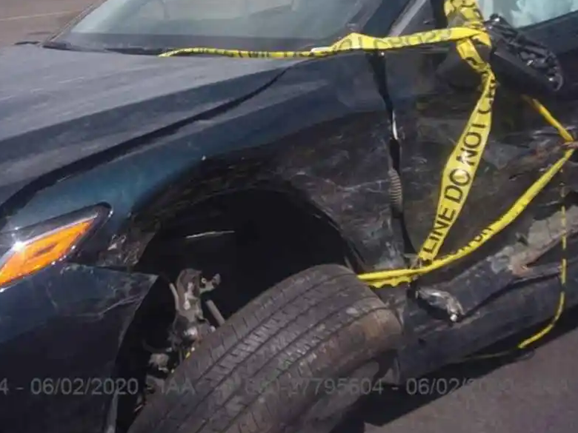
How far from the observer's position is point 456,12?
3.22 m

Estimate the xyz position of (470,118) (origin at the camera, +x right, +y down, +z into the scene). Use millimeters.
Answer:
(541, -295, 3238)

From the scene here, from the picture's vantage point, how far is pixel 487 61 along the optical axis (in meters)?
3.17

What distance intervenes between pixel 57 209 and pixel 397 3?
51.1 inches

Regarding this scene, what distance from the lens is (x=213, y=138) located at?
2688 millimetres

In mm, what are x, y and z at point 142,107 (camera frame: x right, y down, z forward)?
(-386, -287, 2805)

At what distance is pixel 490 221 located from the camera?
3.36 m

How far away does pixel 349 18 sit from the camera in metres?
3.23

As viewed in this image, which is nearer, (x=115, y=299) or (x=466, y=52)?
(x=115, y=299)

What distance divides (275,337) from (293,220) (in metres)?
0.40

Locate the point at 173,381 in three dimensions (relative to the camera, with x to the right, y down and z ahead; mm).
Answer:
(-286, 403, 2673)

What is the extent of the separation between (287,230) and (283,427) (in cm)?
58

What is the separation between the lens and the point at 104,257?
2.48m

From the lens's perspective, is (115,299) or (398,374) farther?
(398,374)

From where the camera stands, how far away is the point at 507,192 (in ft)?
11.1

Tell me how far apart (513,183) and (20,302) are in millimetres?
1685

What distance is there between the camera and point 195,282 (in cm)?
286

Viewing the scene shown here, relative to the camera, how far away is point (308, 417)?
277 centimetres

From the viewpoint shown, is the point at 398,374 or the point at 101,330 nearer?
the point at 101,330

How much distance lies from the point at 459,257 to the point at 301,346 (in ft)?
2.44

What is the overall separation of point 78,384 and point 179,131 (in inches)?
26.5
